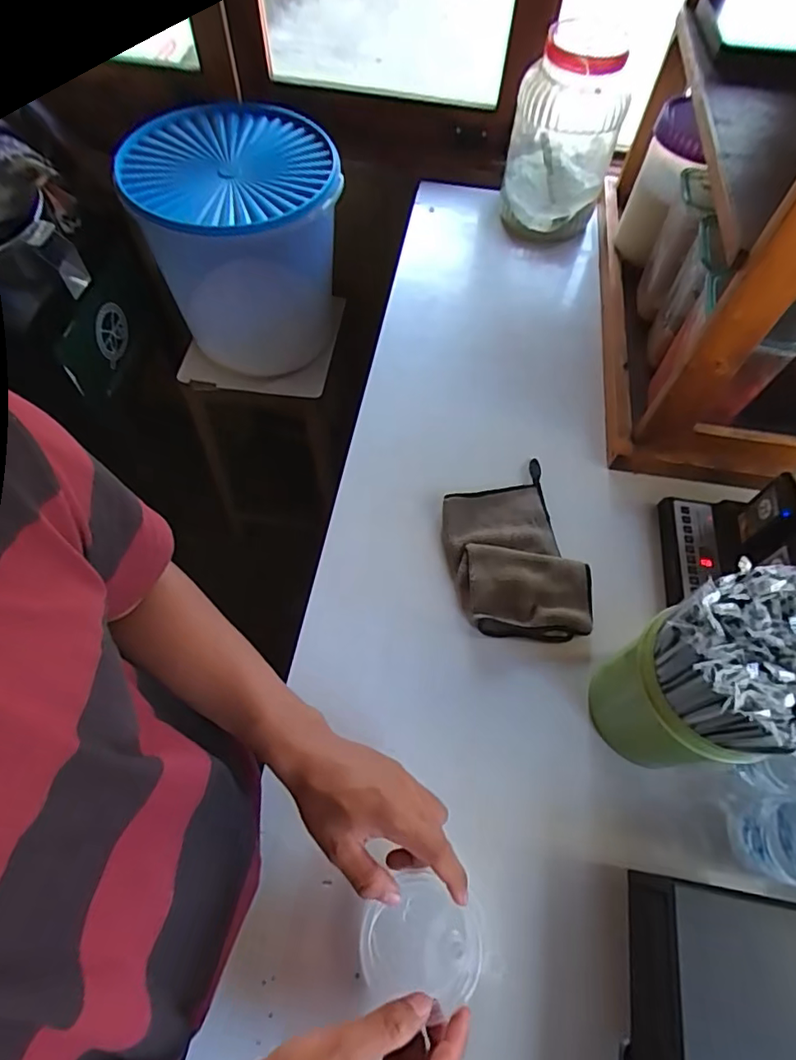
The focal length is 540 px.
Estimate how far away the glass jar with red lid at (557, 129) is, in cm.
78.9
